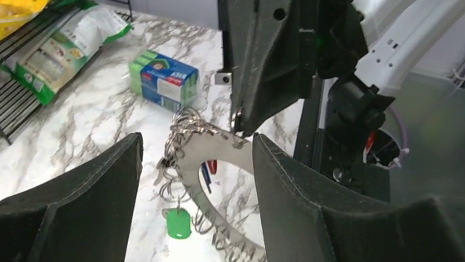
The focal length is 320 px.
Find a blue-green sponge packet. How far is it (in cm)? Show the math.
Location: (161, 78)
Edge pixels: (129, 66), (196, 94)
Span in the image = sqrt((196 - 129)^2 + (94 - 66)^2) = 73 px
Actual span ≈ 13.7 cm
Distance from the camera = focal length * actual span / span in the image = 320 * 13.7 / 73 = 60.1 cm
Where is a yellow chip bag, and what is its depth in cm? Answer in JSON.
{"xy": [0, 7], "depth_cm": 50.8}
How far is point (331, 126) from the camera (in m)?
0.57
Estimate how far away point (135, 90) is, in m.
0.64
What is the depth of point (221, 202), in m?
0.50
